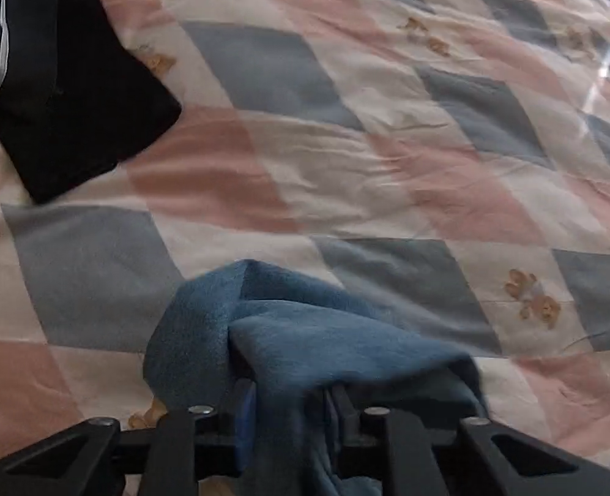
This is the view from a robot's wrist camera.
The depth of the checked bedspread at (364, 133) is 45.5 cm.
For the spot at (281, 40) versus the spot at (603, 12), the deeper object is the spot at (603, 12).
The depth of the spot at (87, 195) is 35.4 cm.
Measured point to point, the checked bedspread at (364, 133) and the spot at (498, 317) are 22.3 cm apart.
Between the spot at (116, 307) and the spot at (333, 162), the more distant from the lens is the spot at (333, 162).
